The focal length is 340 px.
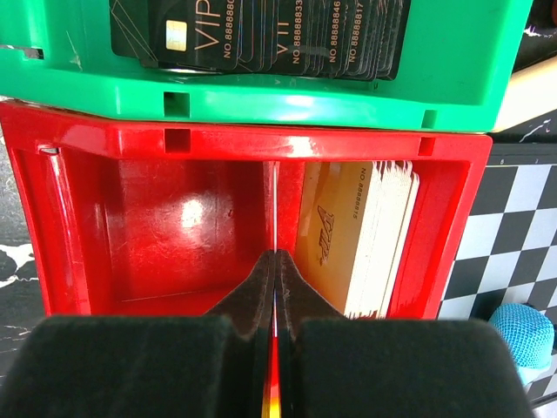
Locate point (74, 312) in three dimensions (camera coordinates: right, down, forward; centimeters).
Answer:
(-8.5, 4.1, 14.0)

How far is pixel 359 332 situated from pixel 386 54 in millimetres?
168

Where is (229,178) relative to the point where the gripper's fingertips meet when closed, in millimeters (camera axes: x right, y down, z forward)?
(-25, -38, 36)

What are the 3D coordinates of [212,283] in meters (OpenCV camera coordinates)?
(-0.040, 0.043, 0.206)

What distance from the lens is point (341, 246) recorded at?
0.573 feet

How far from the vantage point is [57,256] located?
0.134 m

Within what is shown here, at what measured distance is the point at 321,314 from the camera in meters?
0.079

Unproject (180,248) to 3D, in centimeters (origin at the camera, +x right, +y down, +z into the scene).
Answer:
(-5.5, 2.0, 19.0)

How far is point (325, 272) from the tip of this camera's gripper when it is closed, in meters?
0.051

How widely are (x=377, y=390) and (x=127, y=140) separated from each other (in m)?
0.086

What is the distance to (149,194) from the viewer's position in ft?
0.570

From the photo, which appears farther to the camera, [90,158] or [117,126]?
[90,158]

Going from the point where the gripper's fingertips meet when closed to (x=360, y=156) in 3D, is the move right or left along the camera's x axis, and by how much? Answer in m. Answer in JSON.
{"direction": "right", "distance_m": 0.030}

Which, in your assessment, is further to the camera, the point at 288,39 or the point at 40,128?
the point at 288,39

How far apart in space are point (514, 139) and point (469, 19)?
0.157 metres

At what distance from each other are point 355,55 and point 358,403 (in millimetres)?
164

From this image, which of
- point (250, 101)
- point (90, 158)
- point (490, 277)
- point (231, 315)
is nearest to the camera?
point (231, 315)

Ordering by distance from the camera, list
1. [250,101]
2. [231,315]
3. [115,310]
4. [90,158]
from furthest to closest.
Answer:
[115,310], [90,158], [250,101], [231,315]

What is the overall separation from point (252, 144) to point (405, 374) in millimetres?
83

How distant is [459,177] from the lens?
0.143 meters

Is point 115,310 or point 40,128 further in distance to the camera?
point 115,310

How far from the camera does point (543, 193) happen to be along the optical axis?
25.7 centimetres

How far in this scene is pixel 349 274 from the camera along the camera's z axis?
17.2 centimetres

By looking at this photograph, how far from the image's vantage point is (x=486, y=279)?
272mm

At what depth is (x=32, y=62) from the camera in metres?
0.102

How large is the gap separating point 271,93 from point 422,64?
0.096 metres

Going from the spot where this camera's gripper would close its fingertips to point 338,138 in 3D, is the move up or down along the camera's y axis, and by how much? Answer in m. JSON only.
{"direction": "up", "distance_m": 0.044}
